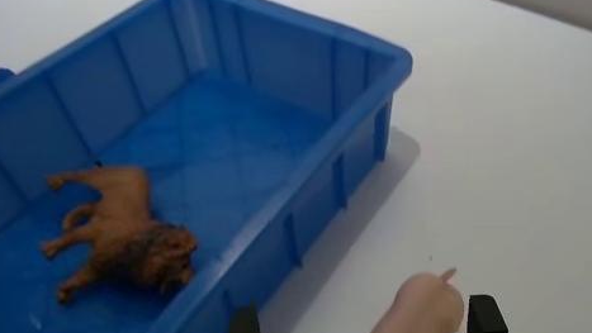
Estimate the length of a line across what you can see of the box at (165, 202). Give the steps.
Physical size ≈ 18.2 cm
Edge pixels: (8, 79), (276, 289)
Size in the image = √((276 - 8)² + (289 - 79)²) = 340 px
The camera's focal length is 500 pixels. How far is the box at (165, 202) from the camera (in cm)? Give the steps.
Distance = focal length · physical size / size in the image = 500 · 18.2 / 340 = 26.8 cm
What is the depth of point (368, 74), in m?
0.300
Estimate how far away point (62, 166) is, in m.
0.301
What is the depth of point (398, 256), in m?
0.279
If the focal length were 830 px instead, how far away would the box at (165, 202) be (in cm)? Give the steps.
Distance = focal length · physical size / size in the image = 830 · 18.2 / 340 = 44.4 cm
